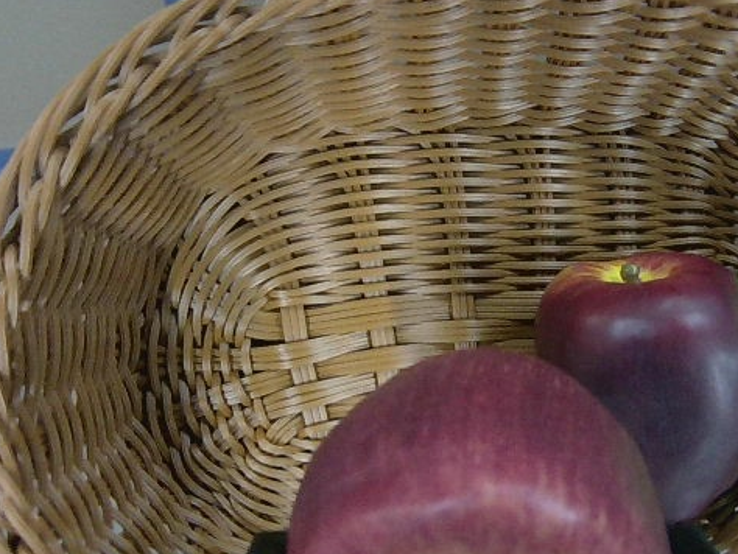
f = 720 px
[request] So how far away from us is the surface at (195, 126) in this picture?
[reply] About 223 mm
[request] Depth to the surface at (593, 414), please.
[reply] About 136 mm
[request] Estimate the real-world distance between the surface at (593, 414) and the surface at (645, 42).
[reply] About 154 mm
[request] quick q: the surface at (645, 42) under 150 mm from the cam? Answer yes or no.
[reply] No
